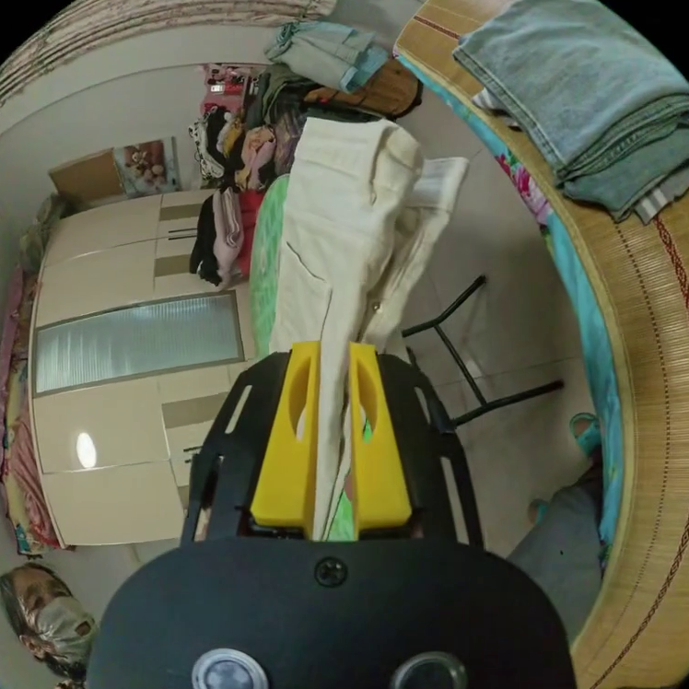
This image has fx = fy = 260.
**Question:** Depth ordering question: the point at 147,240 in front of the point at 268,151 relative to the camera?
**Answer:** No

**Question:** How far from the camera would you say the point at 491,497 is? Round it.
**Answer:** 1.1 m

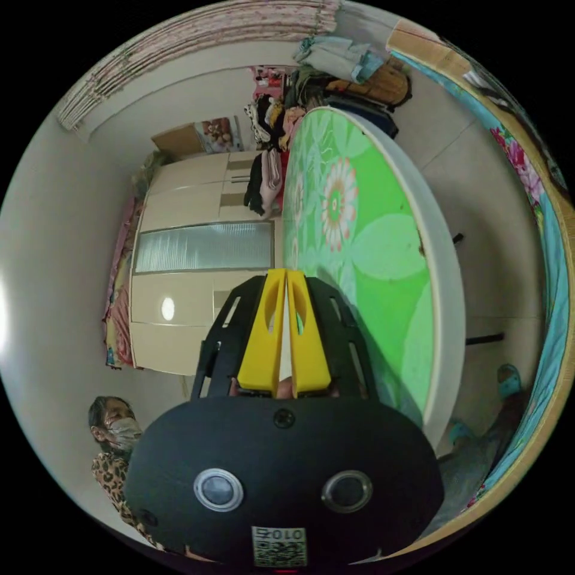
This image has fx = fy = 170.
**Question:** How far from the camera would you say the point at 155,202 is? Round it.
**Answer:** 1.7 m

